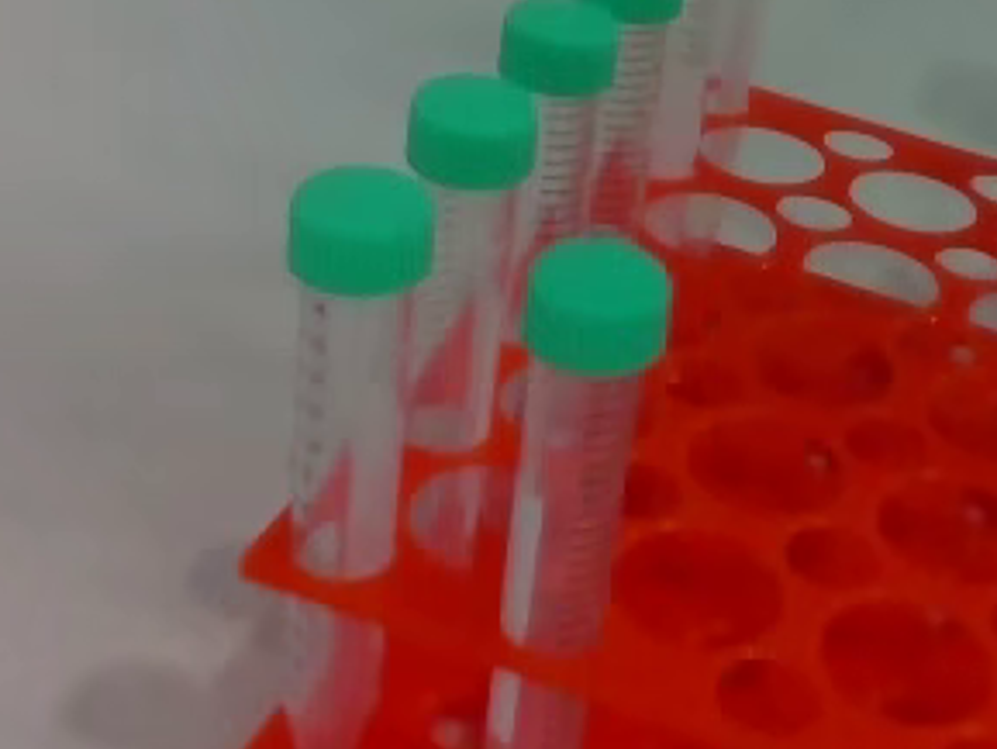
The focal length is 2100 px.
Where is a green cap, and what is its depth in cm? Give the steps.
Position in the image: (598, 298)
Edge pixels: (530, 299), (667, 314)
Apparent size = sqrt((667 - 530)^2 + (314 - 299)^2) = 138 px
True size ≈ 1.9 cm
Distance from the camera = focal length * true size / apparent size = 2100 * 1.9 / 138 = 28.9 cm
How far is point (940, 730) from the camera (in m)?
0.327
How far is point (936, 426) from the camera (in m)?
0.408
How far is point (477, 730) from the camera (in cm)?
35.2
